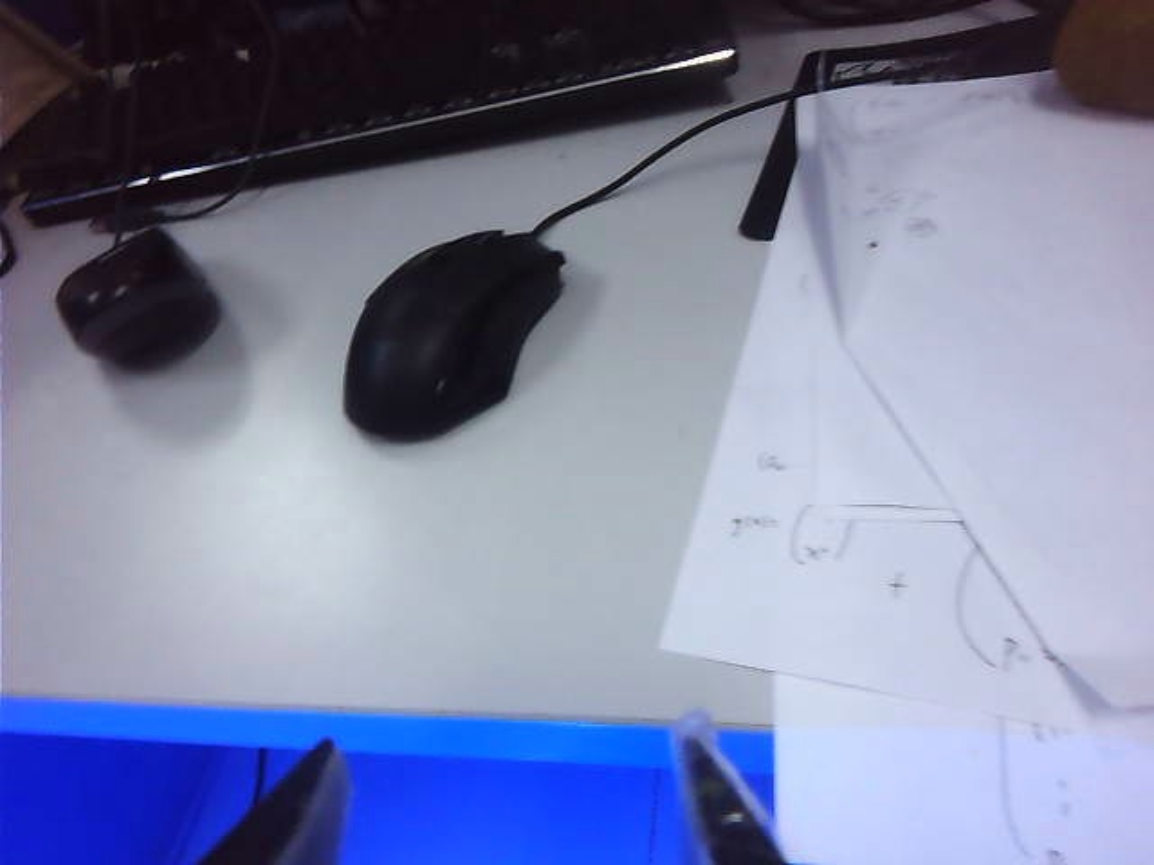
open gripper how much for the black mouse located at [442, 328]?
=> 6.2 centimeters
